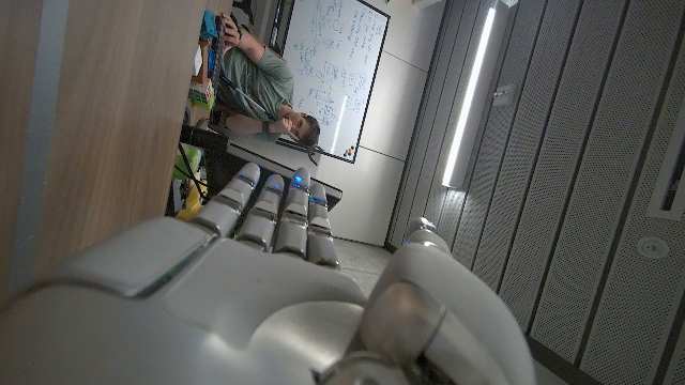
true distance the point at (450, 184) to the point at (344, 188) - 92.5 cm
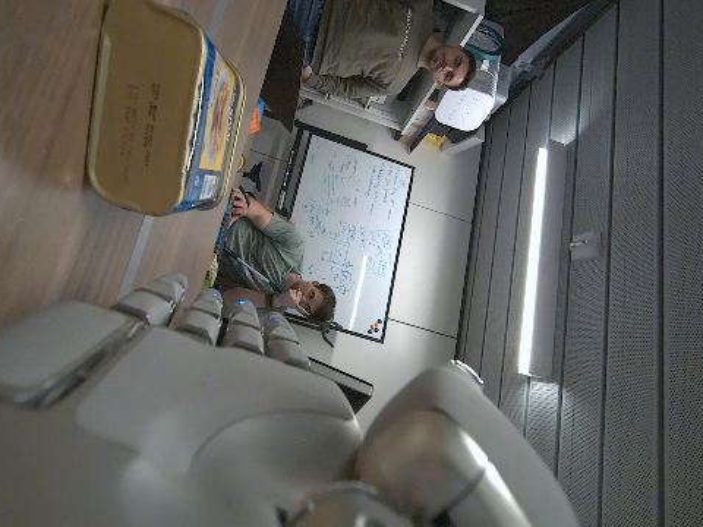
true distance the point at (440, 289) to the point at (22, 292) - 244.7 cm
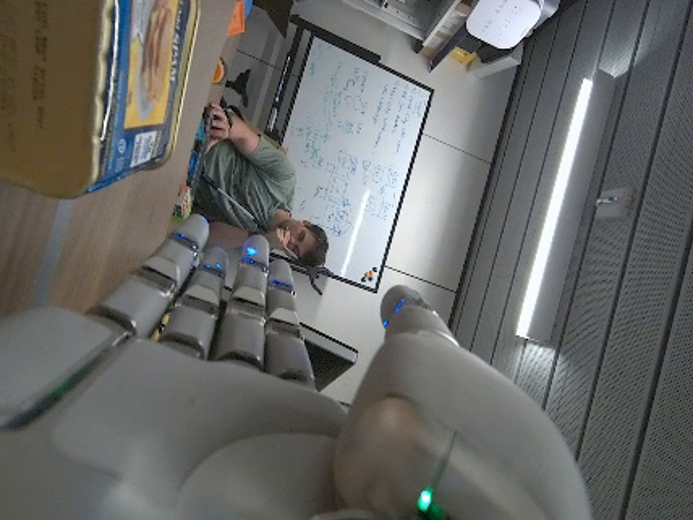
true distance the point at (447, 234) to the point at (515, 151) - 59.0 cm
